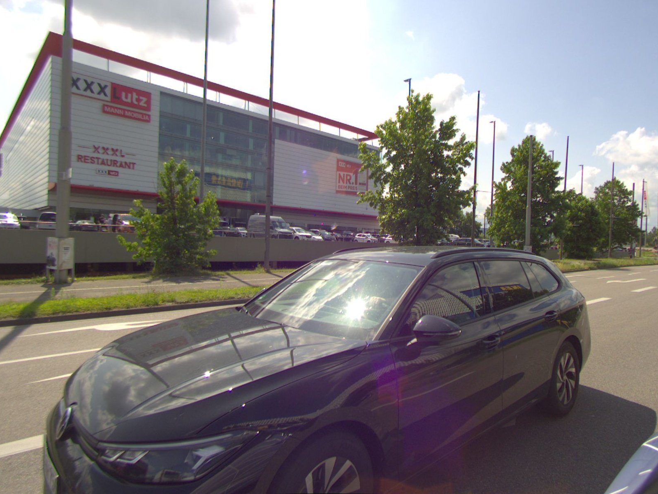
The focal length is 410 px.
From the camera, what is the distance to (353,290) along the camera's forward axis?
4.06 metres

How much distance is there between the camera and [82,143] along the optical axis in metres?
62.5

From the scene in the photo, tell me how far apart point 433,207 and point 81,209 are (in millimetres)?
59934

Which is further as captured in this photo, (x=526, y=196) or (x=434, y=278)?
(x=526, y=196)

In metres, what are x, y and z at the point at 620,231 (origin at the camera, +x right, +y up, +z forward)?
(36.82, 1.89, 51.51)

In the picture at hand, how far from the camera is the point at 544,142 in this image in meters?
34.0

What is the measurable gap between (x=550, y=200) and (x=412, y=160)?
18587 millimetres

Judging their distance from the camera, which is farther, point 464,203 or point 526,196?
point 526,196

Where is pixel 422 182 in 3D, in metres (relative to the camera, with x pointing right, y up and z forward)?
(5.37, 3.52, 23.26)

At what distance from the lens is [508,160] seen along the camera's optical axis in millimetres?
36022

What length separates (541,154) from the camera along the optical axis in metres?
33.9

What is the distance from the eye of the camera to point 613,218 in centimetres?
4922

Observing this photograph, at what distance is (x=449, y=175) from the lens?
21821mm

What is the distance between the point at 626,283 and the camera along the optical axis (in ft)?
55.0

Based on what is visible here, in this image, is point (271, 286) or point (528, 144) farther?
point (528, 144)

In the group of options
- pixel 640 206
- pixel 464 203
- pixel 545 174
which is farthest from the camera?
pixel 640 206

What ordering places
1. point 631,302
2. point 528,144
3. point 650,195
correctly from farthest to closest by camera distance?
1. point 650,195
2. point 528,144
3. point 631,302

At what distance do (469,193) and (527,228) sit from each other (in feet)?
35.7

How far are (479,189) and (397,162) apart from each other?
706 centimetres

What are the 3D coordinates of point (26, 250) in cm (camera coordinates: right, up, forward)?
(-1175, -13, 1585)

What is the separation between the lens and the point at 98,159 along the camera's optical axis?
64118 millimetres

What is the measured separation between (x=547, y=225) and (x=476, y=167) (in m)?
11.2

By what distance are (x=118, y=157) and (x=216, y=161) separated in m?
17.3
